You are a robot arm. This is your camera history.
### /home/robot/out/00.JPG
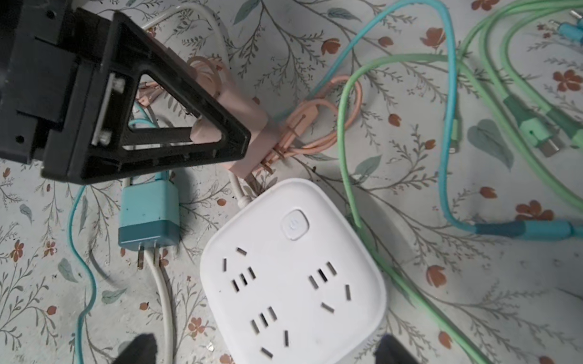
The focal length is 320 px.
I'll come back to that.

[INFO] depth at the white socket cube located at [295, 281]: 18.7 cm
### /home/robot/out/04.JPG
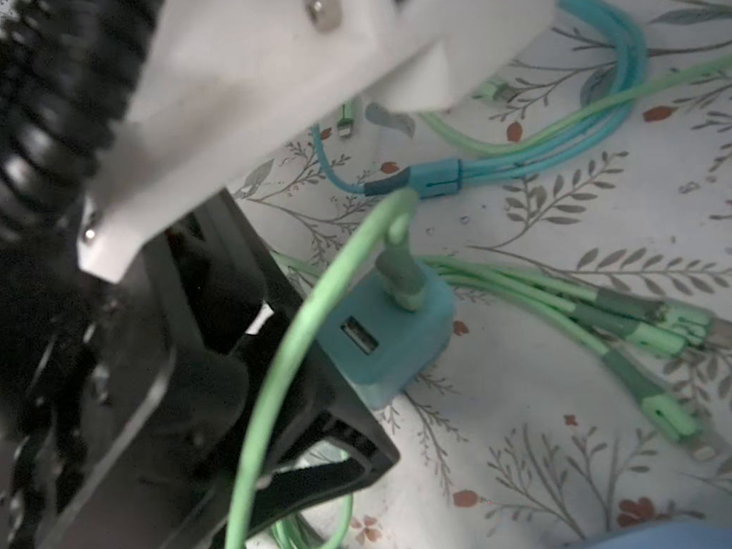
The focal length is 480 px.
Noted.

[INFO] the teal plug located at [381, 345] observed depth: 15.1 cm
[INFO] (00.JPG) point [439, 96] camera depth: 22.3 cm
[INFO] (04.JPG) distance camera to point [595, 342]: 20.1 cm
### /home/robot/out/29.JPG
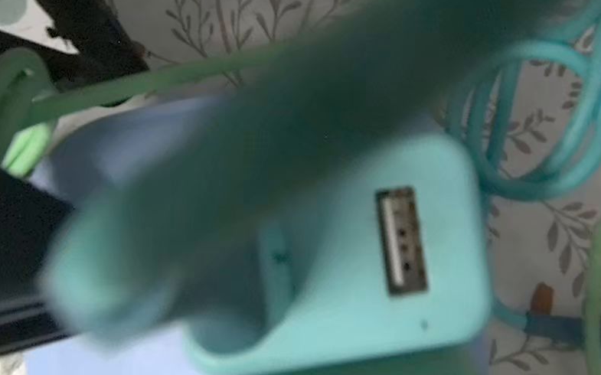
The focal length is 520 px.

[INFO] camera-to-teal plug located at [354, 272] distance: 6.7 cm
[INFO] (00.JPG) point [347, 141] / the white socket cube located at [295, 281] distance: 10.1 cm
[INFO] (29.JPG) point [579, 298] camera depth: 13.6 cm
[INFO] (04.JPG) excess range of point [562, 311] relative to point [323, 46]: 13.6 cm
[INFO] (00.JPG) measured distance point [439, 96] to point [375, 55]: 5.6 cm
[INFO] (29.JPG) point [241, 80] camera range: 14.6 cm
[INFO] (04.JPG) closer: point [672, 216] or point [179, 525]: point [179, 525]
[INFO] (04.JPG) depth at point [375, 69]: 7.4 cm
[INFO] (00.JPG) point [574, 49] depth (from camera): 20.7 cm
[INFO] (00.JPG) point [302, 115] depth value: 23.7 cm
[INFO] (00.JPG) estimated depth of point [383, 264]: 20.2 cm
